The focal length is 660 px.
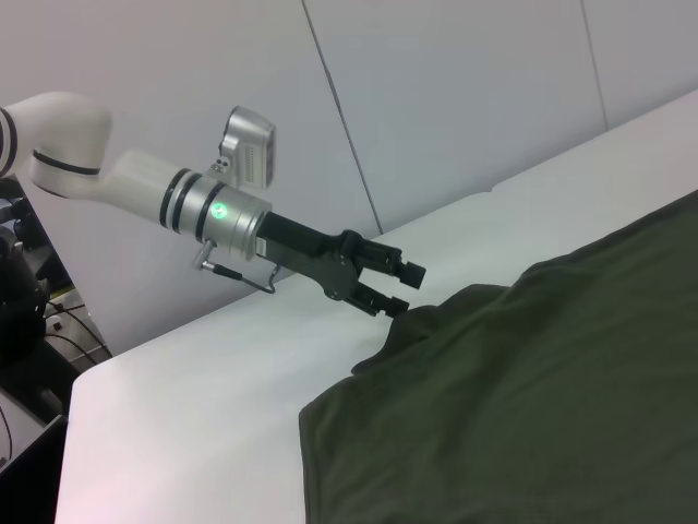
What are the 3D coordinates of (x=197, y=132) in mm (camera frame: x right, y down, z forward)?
(-197, -164, 830)

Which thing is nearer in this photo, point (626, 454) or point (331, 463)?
point (626, 454)

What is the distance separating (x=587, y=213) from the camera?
2.426 feet

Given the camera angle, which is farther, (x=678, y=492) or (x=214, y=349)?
(x=214, y=349)

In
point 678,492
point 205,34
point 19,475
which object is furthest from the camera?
point 205,34

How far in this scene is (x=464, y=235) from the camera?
0.810 metres

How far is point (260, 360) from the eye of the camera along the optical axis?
0.685 meters

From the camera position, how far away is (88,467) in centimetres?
60.0

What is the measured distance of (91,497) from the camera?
55.4 cm

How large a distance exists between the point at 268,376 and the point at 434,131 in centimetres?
45.2

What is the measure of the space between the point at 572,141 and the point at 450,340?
0.554 meters

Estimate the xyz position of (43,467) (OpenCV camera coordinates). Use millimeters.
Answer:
(-320, 209, 685)

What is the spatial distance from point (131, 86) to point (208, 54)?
0.327 feet

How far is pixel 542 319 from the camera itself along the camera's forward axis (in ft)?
1.810

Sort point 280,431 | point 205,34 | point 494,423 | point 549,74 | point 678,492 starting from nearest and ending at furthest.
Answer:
point 678,492 < point 494,423 < point 280,431 < point 205,34 < point 549,74

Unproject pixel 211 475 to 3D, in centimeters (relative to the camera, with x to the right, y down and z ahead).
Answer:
(-11.4, 16.7, 52.5)

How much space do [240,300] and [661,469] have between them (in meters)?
0.605

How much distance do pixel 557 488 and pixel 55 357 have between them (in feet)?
5.772

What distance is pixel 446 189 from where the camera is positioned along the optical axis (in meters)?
0.959

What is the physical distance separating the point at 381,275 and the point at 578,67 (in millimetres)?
459

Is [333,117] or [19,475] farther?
[333,117]

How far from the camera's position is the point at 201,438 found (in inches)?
22.90

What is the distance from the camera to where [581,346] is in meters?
0.499
